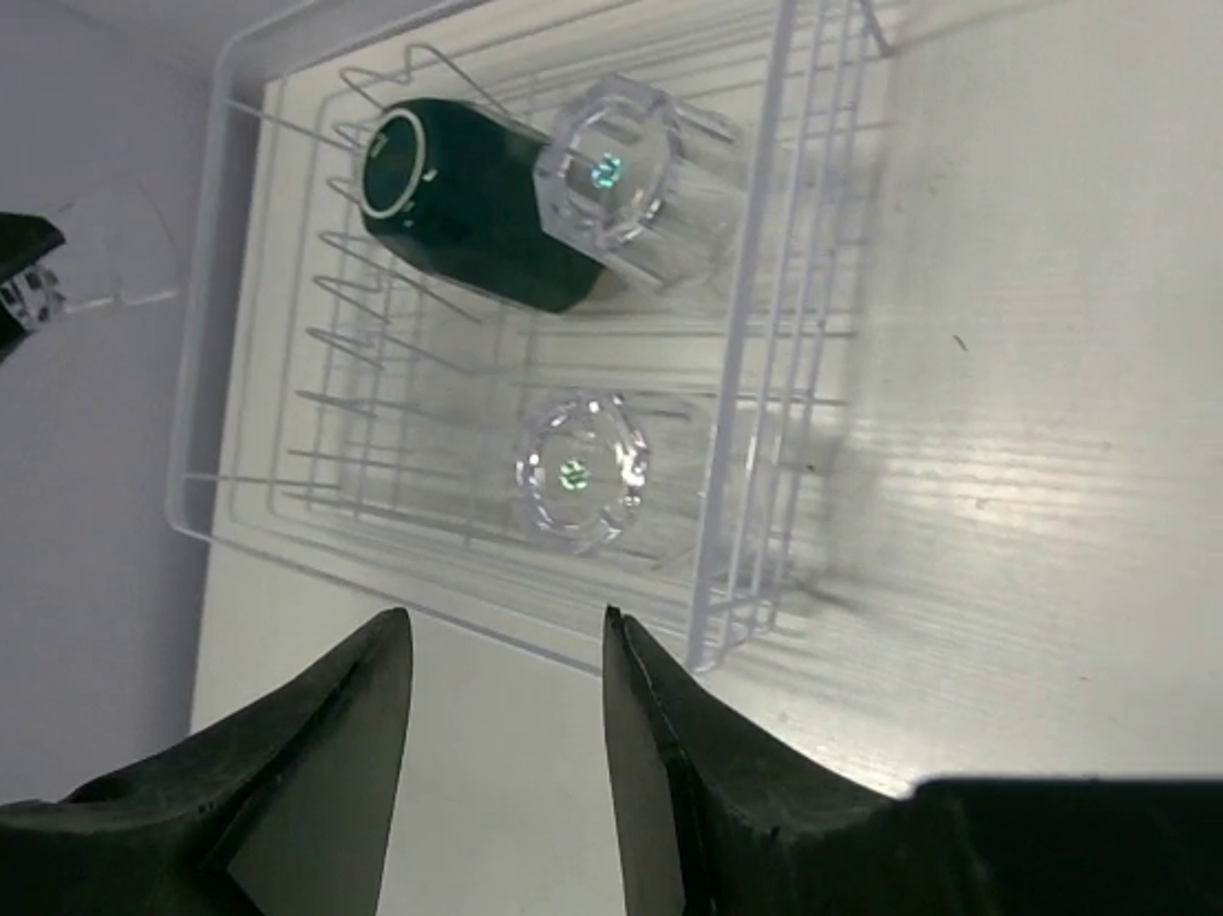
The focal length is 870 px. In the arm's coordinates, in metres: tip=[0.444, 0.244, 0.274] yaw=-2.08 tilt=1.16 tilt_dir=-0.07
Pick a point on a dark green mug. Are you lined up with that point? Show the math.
Dark green mug: at (444, 177)
Spot straight below the gripper: (989, 624)
Gap right in the image ≈ -0.161 m
Gap up in the image ≈ 0.185 m
Image right, in the arm's axes = (cos(yaw), sin(yaw)) = (cos(-2.08), sin(-2.08)) = (-0.487, -0.873)
Image up, in the arm's axes = (-sin(yaw), cos(yaw)) = (0.873, -0.487)
Move = gap right * image right + gap up * image up = -0.161 * (-0.487, -0.873) + 0.185 * (0.873, -0.487) = (0.240, 0.050) m
Goal = tip + move = (0.444, 0.244) + (0.240, 0.050) = (0.684, 0.294) m
Distance to move = sqrt(0.240^2 + 0.050^2) = 0.245 m
Lined up (within 0.02 m)? 0.245 >= 0.02, so no
